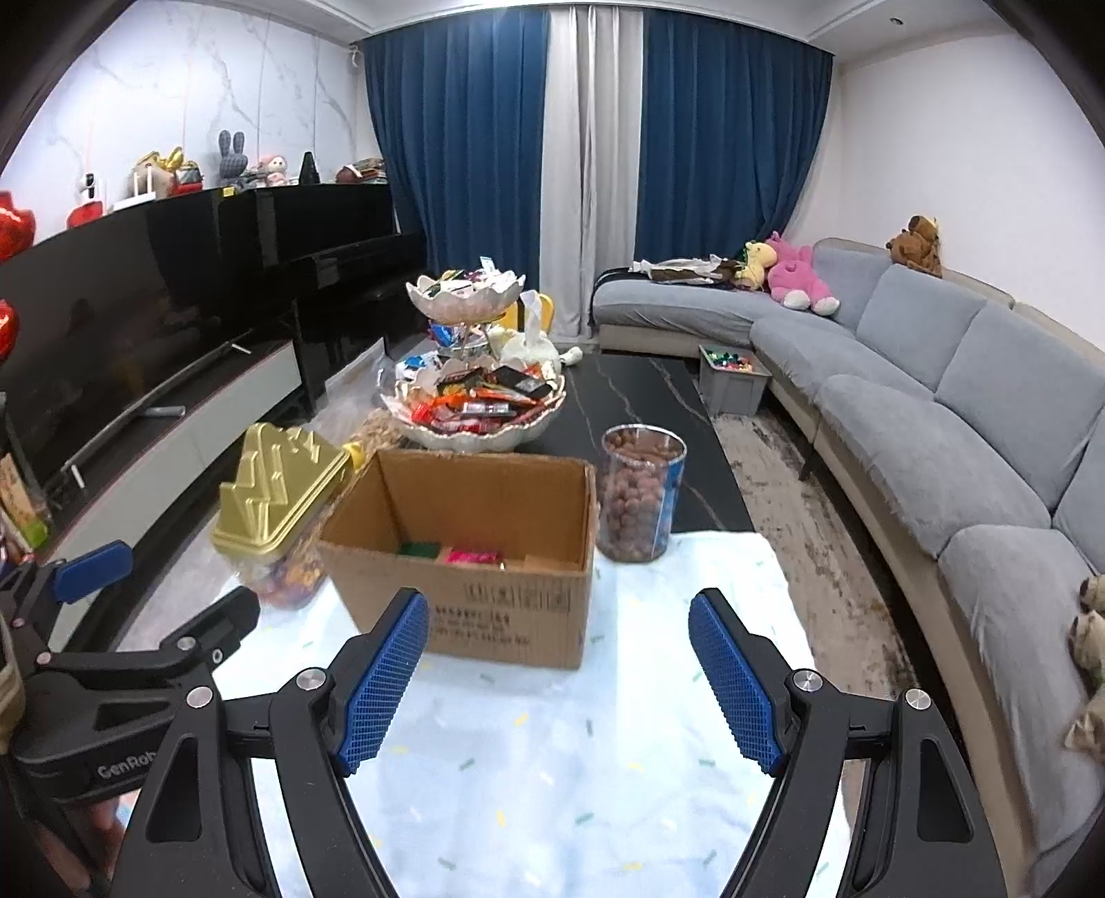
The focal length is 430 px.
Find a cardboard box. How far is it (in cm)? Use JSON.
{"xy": [531, 510], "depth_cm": 45.0}
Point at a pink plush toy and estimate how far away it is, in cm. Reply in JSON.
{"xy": [795, 285], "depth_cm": 184.1}
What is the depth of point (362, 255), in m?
1.67
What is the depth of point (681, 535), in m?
0.55
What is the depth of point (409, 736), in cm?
31.6
